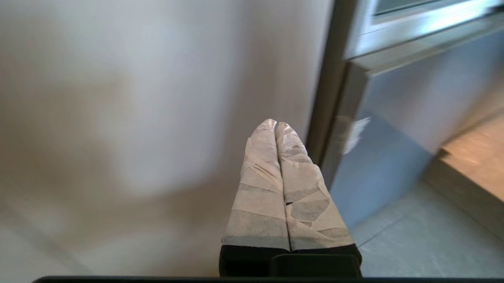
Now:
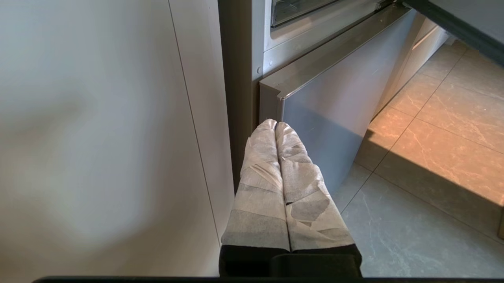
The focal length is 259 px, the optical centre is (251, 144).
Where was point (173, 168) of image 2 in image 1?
[262, 119]
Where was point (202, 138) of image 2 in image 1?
[290, 101]
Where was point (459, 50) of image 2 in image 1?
out of view
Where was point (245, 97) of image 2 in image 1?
[334, 74]
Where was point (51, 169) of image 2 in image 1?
[192, 90]
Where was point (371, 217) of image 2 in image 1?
[427, 237]
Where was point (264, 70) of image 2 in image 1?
[354, 53]
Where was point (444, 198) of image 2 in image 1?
out of view
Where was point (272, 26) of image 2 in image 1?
[375, 14]
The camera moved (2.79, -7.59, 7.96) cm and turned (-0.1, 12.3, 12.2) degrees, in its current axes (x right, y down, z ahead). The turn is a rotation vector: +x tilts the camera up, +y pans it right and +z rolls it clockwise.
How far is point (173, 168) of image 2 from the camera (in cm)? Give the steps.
In image 1: (262, 119)
Lens distortion: small
Without the rotation = (262, 119) rotated by (0.1, -12.3, -12.2) degrees = (201, 122)
Parallax in y = 122 - 168 = -46 px
Pixels from centre = 122 - 144 = -22 px
Depth = (focal length * move down - pixels from centre * move ahead) / parallax = (259 * (-7.59) - (-22) * 7.96) / (-46) = (-1965.81 - (-175.12)) / (-46) = -1790.69 / (-46) = 38.9 cm
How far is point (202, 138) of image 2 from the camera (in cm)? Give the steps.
In image 1: (290, 101)
Lens distortion: small
Without the rotation = (290, 101) rotated by (0.1, -12.3, -12.2) degrees = (225, 99)
Parallax in y = 99 - 138 = -39 px
Pixels from centre = 99 - 144 = -45 px
Depth = (focal length * move down - pixels from centre * move ahead) / parallax = (259 * (-7.59) - (-45) * 7.96) / (-39) = (-1965.81 - (-358.2)) / (-39) = -1607.61 / (-39) = 41.2 cm
